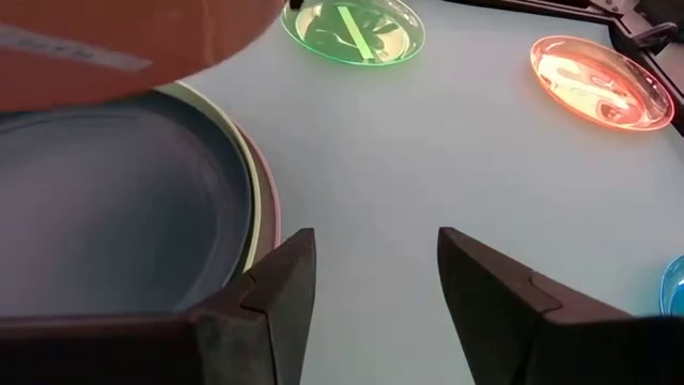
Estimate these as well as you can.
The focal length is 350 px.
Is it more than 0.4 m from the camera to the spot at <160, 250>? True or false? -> False
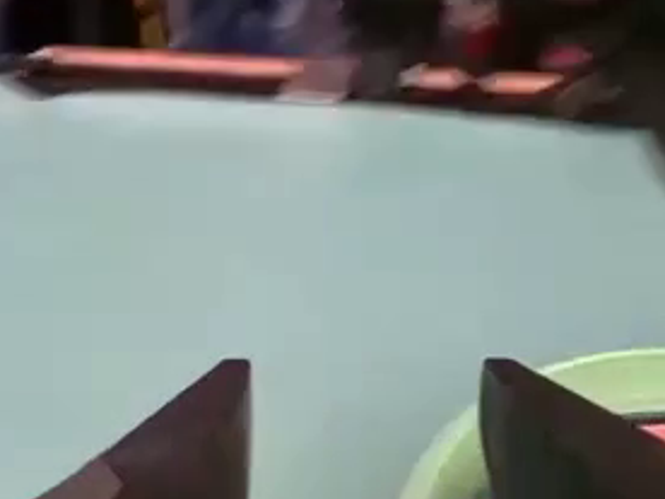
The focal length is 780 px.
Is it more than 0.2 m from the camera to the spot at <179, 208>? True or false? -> True
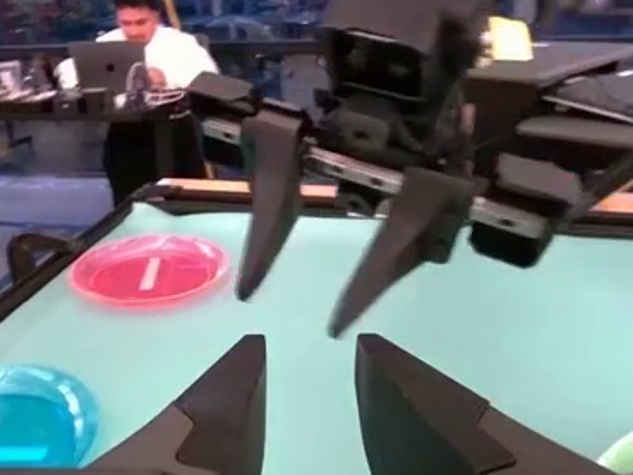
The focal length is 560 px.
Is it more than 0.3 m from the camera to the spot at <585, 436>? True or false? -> True
